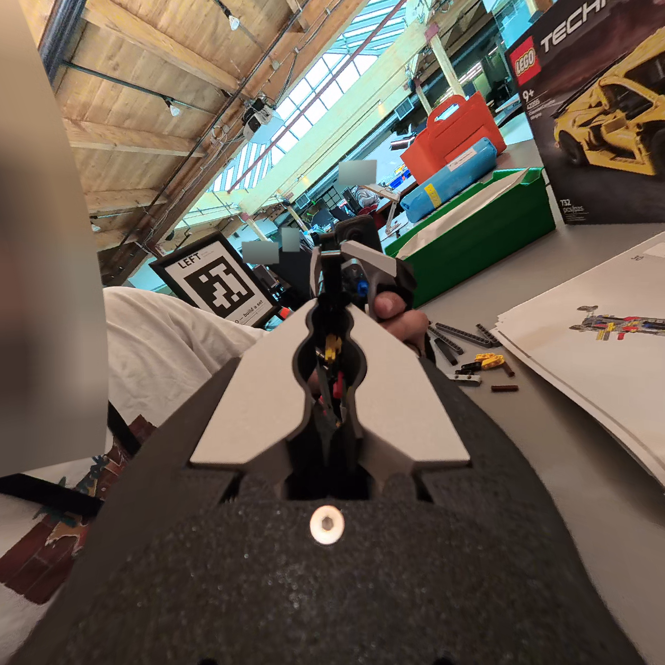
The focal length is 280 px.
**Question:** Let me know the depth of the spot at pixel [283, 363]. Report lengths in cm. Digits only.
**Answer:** 9.3

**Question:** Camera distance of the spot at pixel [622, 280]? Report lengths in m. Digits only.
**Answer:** 0.298

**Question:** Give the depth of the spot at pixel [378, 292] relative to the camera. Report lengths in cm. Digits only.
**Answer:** 19.4

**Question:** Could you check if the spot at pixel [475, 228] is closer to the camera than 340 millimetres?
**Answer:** No.

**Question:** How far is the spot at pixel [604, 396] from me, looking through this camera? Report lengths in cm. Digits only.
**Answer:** 20.2

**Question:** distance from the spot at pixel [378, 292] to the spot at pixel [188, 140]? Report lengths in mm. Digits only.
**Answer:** 5989

